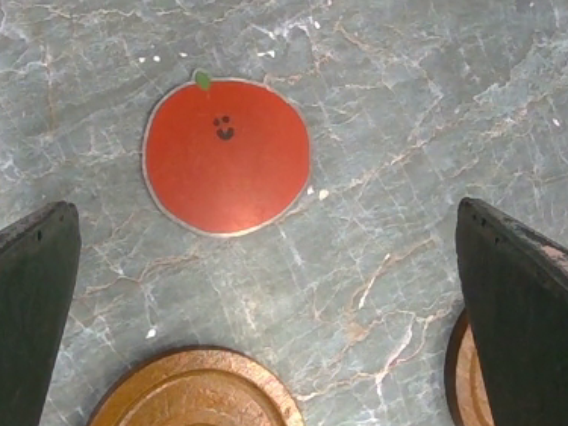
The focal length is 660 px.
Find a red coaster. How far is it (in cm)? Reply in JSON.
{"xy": [227, 156], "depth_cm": 33.1}
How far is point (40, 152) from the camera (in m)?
0.303
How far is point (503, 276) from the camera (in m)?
0.117
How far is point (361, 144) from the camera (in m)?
0.356
